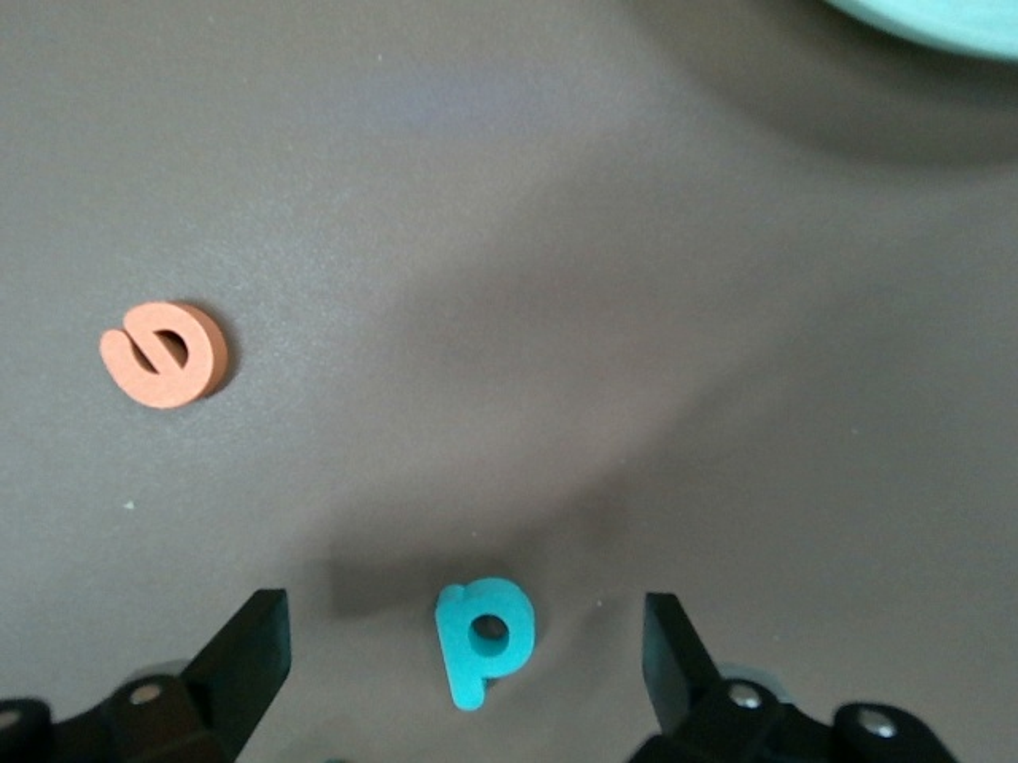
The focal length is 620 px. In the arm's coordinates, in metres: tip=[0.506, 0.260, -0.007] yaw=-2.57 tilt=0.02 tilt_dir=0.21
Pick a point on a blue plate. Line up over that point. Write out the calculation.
Blue plate: at (977, 27)
Going straight down, the gripper lands at: (472, 607)
Offset right in the image ≈ 0.104 m
Offset up in the image ≈ 0.132 m
Image right, in the arm's axes = (cos(yaw), sin(yaw)) = (cos(-2.57), sin(-2.57)) = (-0.841, -0.541)
Image up, in the arm's axes = (-sin(yaw), cos(yaw)) = (0.541, -0.841)
Move = offset right × image right + offset up × image up = 0.104 × (-0.841, -0.541) + 0.132 × (0.541, -0.841) = (-0.016, -0.167) m
Target = tip + move = (0.506, 0.260) + (-0.016, -0.167) = (0.490, 0.093) m
Length of the move = √((-0.016)² + (-0.167)²) = 0.168 m
Lined up already (within 0.02 m)? 0.168 ≥ 0.02, so no
